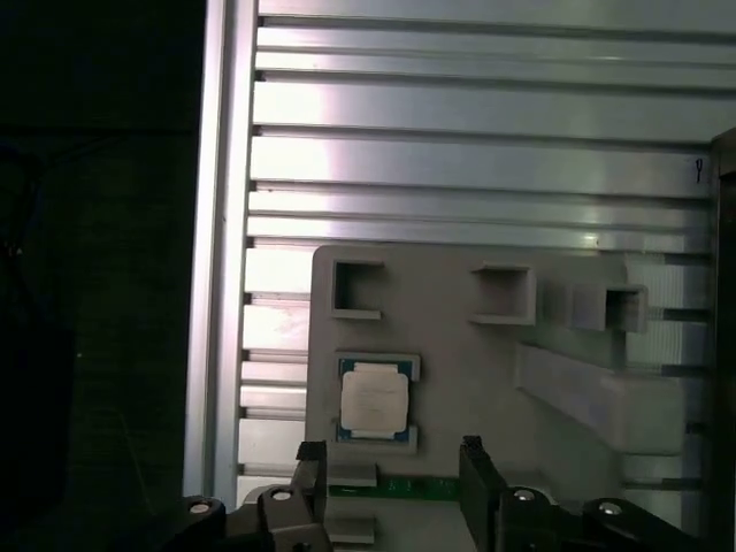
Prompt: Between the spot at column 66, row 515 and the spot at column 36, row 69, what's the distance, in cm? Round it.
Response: It comes to 115 centimeters.

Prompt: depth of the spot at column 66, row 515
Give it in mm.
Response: The camera is 1139 millimeters from the spot at column 66, row 515.

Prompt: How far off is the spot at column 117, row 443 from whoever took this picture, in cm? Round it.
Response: The spot at column 117, row 443 sits about 115 centimeters away.

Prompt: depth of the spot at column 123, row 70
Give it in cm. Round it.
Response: Approximately 118 centimeters.

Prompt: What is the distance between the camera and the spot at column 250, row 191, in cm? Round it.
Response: The camera is 33 centimeters from the spot at column 250, row 191.

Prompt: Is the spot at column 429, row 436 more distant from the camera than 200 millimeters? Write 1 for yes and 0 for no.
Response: 1

